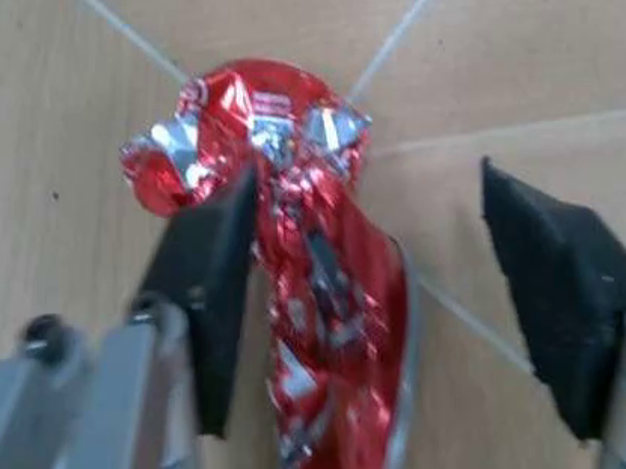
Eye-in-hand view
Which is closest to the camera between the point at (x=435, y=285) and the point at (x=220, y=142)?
the point at (x=220, y=142)

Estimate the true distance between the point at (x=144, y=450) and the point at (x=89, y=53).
0.202 meters

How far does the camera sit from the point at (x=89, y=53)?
0.234 meters

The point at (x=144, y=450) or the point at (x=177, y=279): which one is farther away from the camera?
the point at (x=177, y=279)

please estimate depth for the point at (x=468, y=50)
0.217 meters

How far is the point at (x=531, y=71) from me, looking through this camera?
0.210 meters

